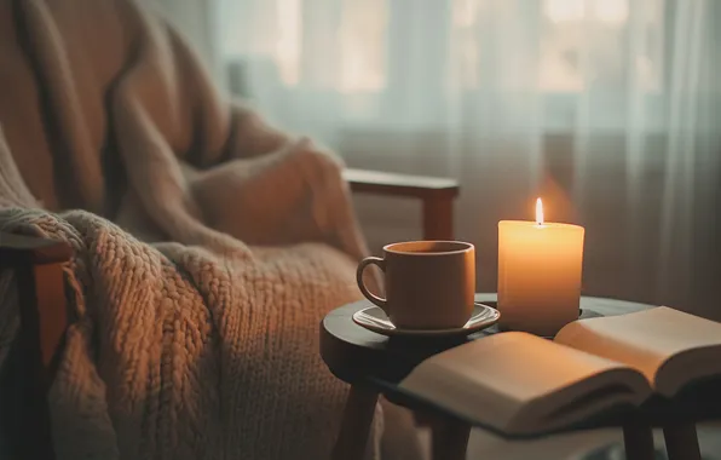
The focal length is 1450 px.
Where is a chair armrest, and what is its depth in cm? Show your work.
Position in the image: (415, 189)
Edge pixels: (345, 170), (453, 213)
Size in the image = √((453 − 345)² + (213 − 170)²) = 116 px
True size ≈ 16.2 cm
Depth = focal length × true size / size in the image = 1450 × 16.2 / 116 = 202.5 cm
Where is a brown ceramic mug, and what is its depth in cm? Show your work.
Position in the image: (425, 283)
Edge pixels: (358, 281), (474, 285)
Size in the image = √((474 − 358)² + (285 − 281)²) = 116 px
True size ≈ 11.4 cm
Depth = focal length × true size / size in the image = 1450 × 11.4 / 116 = 142.5 cm
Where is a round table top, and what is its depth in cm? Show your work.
Position in the image: (410, 351)
Edge pixels: (321, 354), (650, 305)
Size in the image = √((650 − 321)² + (354 − 305)²) = 333 px
True size ≈ 32.6 cm
Depth = focal length × true size / size in the image = 1450 × 32.6 / 333 = 142.0 cm
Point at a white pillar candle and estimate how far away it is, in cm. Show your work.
Position in the image: (538, 274)
Edge pixels: (536, 333), (540, 199)
Size in the image = √((540 − 536)² + (333 − 199)²) = 134 px
True size ≈ 13.6 cm
Depth = focal length × true size / size in the image = 1450 × 13.6 / 134 = 147.2 cm
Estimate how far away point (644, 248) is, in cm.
239.7
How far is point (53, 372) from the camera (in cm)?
155.8
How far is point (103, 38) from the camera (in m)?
2.17
